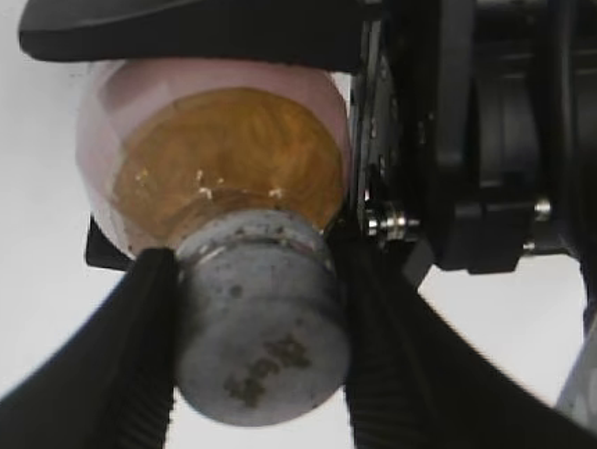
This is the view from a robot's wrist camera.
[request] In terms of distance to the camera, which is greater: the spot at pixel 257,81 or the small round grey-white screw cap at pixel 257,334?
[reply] the spot at pixel 257,81
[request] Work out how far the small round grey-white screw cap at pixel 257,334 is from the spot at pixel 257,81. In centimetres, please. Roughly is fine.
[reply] 5 cm
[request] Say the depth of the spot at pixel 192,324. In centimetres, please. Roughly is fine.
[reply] 10 cm
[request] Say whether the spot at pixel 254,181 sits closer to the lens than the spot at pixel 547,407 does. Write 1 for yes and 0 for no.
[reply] 0
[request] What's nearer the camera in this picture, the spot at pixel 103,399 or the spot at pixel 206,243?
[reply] the spot at pixel 103,399
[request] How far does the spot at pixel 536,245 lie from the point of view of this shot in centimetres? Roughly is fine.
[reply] 15 cm
